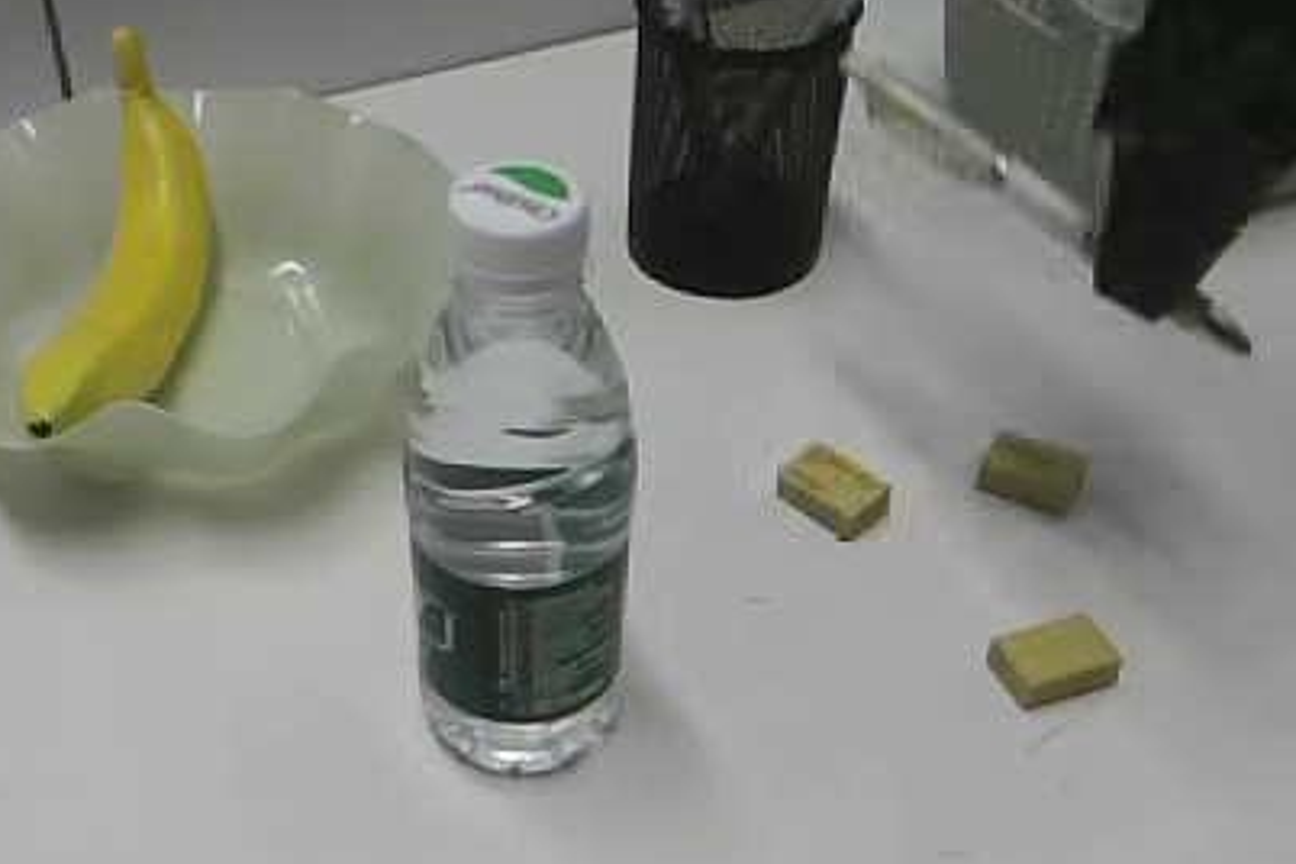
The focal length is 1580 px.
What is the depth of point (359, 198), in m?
0.596
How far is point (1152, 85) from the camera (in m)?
0.392
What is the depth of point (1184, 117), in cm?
38.9
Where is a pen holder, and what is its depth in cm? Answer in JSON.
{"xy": [746, 124], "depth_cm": 56.1}
